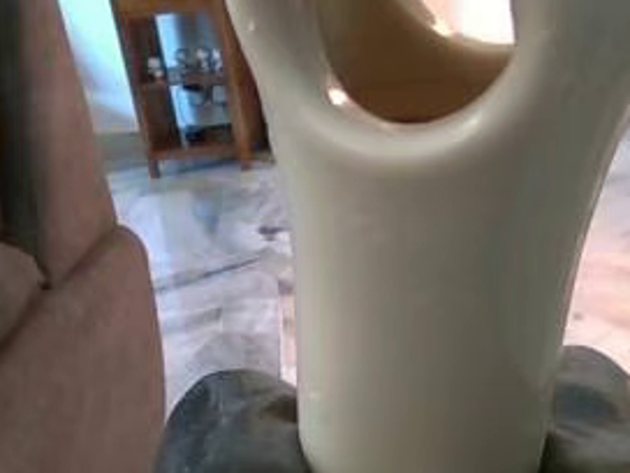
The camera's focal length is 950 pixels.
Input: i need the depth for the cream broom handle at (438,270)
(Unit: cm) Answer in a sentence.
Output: The range from the camera to the cream broom handle at (438,270) is 6.5 cm.
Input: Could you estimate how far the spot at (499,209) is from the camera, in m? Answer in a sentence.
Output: The depth of the spot at (499,209) is 0.063 m.
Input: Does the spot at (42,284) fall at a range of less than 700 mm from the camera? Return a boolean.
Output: False
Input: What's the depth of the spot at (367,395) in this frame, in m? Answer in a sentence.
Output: The spot at (367,395) appears at a camera distance of 0.071 m.
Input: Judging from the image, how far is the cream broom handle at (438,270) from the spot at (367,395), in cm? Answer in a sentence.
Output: The direct distance between the cream broom handle at (438,270) and the spot at (367,395) works out to 1.2 cm.
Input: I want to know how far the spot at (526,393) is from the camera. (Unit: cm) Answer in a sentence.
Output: The spot at (526,393) lies at roughly 7.2 cm from the camera.
